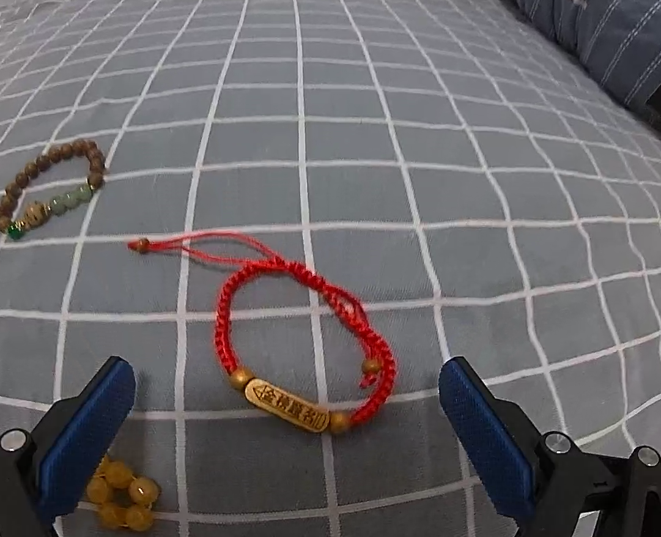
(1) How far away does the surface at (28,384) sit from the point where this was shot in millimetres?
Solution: 104
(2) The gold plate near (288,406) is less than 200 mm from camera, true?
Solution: yes
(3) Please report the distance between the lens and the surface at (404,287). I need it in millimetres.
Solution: 149
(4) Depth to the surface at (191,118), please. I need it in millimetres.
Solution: 185
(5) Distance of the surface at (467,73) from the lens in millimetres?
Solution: 252
